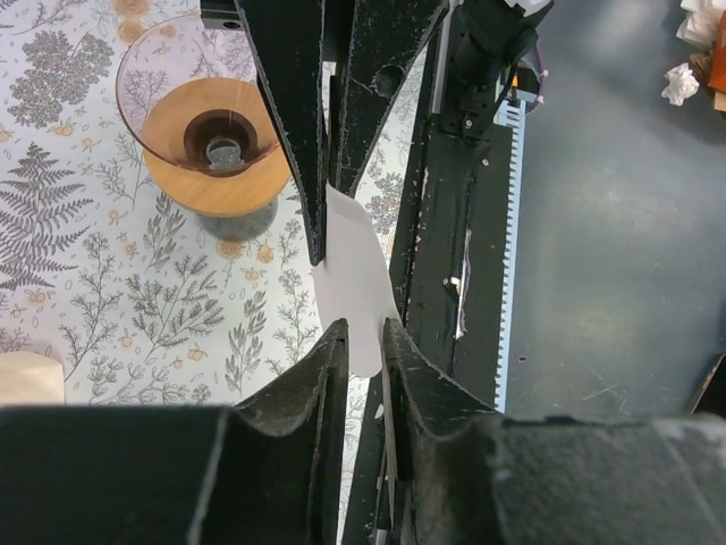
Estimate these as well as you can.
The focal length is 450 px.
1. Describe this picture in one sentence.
Black gripper fingers in the foreground and another black gripper above hold a thin white sheet, beside a glass vessel with a wooden collar on a plant-patterned surface, with a grey floor to the right.
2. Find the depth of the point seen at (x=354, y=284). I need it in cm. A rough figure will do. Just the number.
16
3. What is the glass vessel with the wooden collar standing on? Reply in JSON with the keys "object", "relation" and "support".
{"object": "glass vessel with wooden collar", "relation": "on", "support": "surface with a plant-patterned covering"}
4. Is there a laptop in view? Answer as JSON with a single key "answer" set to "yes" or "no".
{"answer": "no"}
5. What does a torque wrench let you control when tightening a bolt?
How much twisting force is applied
